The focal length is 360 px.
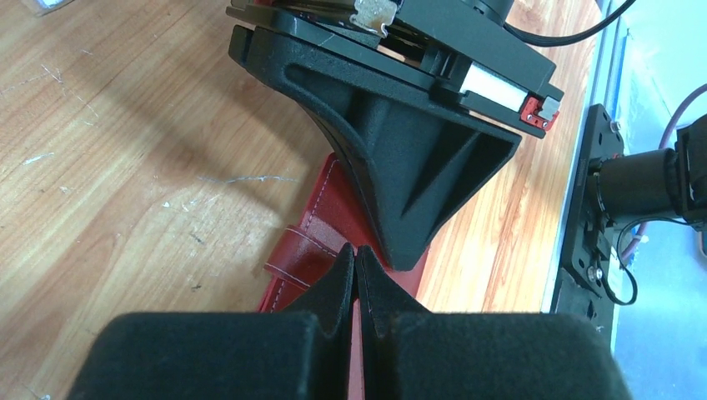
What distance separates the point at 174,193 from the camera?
0.450ft

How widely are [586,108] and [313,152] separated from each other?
342 millimetres

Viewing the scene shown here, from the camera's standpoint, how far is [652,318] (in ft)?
1.363

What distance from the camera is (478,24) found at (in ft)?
0.293

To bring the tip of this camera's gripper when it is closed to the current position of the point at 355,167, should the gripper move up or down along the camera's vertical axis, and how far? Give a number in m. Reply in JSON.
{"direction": "up", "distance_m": 0.032}

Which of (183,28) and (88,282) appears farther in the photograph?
(183,28)

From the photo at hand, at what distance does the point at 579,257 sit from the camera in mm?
309

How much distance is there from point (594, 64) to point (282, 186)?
1.371 feet

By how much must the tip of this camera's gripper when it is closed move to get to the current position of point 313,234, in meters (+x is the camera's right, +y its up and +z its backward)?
(-0.019, 0.005, -0.002)

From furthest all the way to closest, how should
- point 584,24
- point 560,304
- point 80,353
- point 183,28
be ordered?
point 584,24
point 560,304
point 183,28
point 80,353

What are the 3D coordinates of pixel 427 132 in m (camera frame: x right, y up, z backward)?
(0.024, 0.026, -0.131)

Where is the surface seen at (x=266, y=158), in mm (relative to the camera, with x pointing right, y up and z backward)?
(-42, 20, -161)

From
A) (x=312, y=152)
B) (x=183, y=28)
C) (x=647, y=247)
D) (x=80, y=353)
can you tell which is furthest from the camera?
(x=647, y=247)

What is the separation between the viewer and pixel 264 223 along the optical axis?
0.515 ft

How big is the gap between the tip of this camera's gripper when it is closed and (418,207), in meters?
0.031

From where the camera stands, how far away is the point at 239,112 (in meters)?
0.156

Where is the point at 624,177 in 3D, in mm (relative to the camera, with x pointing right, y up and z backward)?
(236, 23, -317)

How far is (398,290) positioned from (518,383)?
0.063m

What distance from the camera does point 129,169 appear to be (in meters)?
0.129

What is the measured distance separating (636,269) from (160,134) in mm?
485

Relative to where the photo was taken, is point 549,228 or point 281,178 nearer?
point 281,178

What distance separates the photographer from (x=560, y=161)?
32.8cm

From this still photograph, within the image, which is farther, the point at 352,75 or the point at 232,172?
the point at 232,172

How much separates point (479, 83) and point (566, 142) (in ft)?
0.951

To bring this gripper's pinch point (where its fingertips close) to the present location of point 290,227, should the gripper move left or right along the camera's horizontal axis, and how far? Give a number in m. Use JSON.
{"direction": "left", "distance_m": 0.028}

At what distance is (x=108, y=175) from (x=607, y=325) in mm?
404

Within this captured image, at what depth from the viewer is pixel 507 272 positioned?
0.846 feet
